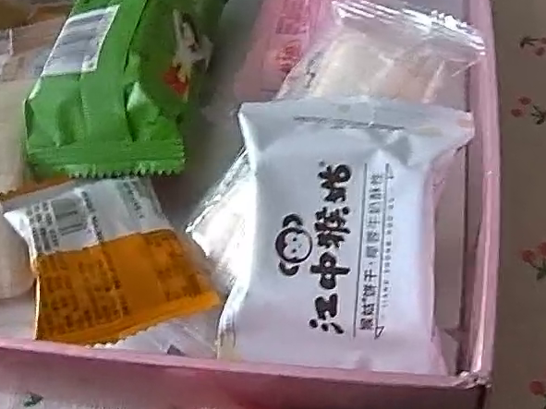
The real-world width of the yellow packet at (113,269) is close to 42 mm.
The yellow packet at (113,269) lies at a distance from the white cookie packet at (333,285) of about 61 mm.
